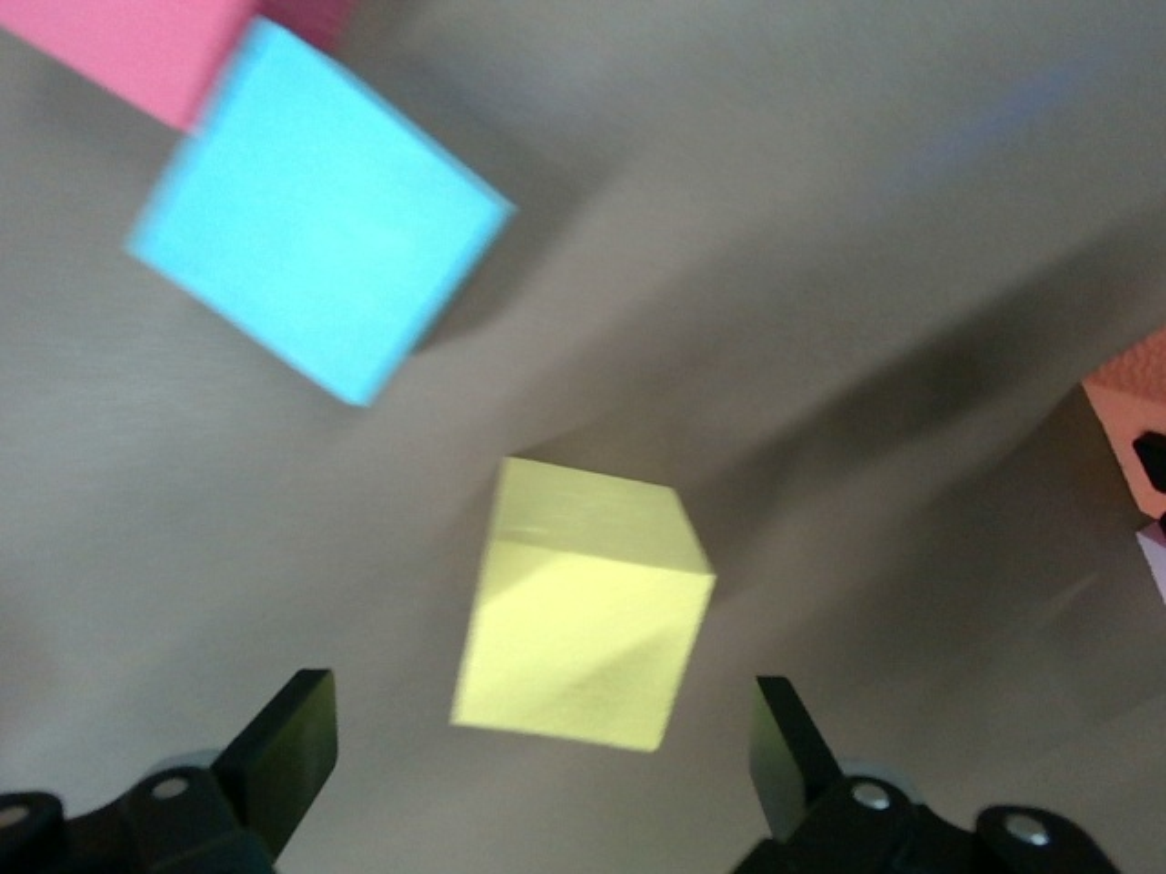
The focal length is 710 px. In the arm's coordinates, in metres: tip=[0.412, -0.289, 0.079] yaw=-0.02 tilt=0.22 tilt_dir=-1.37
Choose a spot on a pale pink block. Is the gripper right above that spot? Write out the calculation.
Pale pink block: at (159, 53)
Where the gripper would land: (545, 644)
Error right in the image ≈ -0.074 m
Error up in the image ≈ 0.144 m
Image right, in the arm's axes = (cos(yaw), sin(yaw)) = (cos(-0.02), sin(-0.02)) = (1.000, -0.020)
Image up, in the arm's axes = (-sin(yaw), cos(yaw)) = (0.020, 1.000)
Move = error right * image right + error up * image up = -0.074 * (1.000, -0.020) + 0.144 * (0.020, 1.000) = (-0.071, 0.145) m
Target = tip + move = (0.412, -0.289) + (-0.071, 0.145) = (0.341, -0.144) m
Length of the move = sqrt((-0.071)^2 + 0.145^2) = 0.161 m
Lined up (within 0.02 m)? 0.161 >= 0.02, so no
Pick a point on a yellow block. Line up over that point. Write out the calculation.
Yellow block: at (596, 574)
Where the gripper would land: (545, 644)
Error right in the image ≈ 0.014 m
Error up in the image ≈ 0.020 m
Image right, in the arm's axes = (cos(yaw), sin(yaw)) = (cos(-0.02), sin(-0.02)) = (1.000, -0.020)
Image up, in the arm's axes = (-sin(yaw), cos(yaw)) = (0.020, 1.000)
Move = error right * image right + error up * image up = 0.014 * (1.000, -0.020) + 0.020 * (0.020, 1.000) = (0.014, 0.020) m
Target = tip + move = (0.412, -0.289) + (0.014, 0.020) = (0.426, -0.269) m
Length of the move = sqrt(0.014^2 + 0.020^2) = 0.024 m
Lined up before moving (within 0.02 m)? 0.024 >= 0.02, so no
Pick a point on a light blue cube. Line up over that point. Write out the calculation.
Light blue cube: at (310, 213)
Where the gripper would land: (545, 644)
Error right in the image ≈ -0.048 m
Error up in the image ≈ 0.111 m
Image right, in the arm's axes = (cos(yaw), sin(yaw)) = (cos(-0.02), sin(-0.02)) = (1.000, -0.020)
Image up, in the arm's axes = (-sin(yaw), cos(yaw)) = (0.020, 1.000)
Move = error right * image right + error up * image up = -0.048 * (1.000, -0.020) + 0.111 * (0.020, 1.000) = (-0.046, 0.112) m
Target = tip + move = (0.412, -0.289) + (-0.046, 0.112) = (0.366, -0.177) m
Length of the move = sqrt((-0.046)^2 + 0.112^2) = 0.121 m
Lined up before moving (within 0.02 m)? 0.121 >= 0.02, so no
